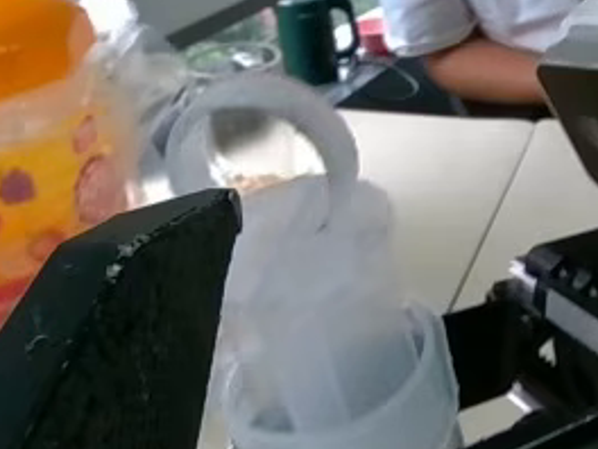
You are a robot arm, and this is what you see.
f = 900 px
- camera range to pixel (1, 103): 0.435 m
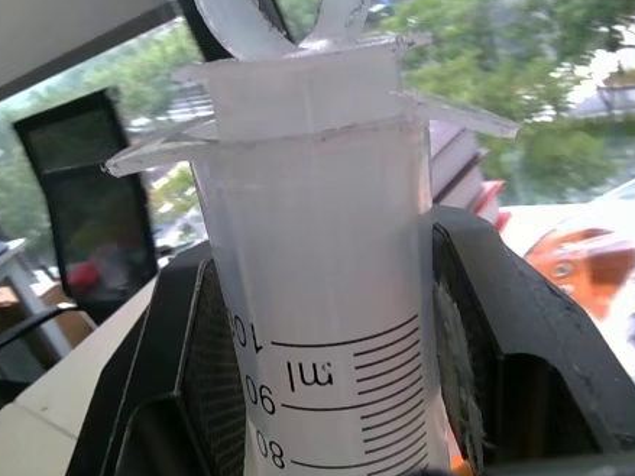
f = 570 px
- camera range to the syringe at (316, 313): 0.081 m
